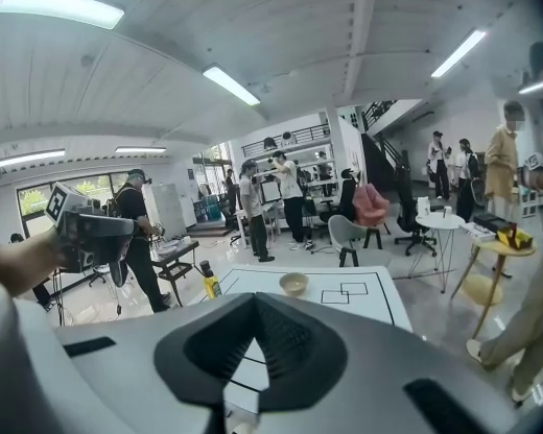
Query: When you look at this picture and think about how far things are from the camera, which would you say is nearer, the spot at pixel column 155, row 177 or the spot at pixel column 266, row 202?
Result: The spot at pixel column 266, row 202.
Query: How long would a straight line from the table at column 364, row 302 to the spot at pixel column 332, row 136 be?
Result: 3.51 m.
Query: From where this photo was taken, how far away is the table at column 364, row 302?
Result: 0.47 m.
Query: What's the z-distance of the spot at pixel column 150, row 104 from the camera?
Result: 1.75 m.
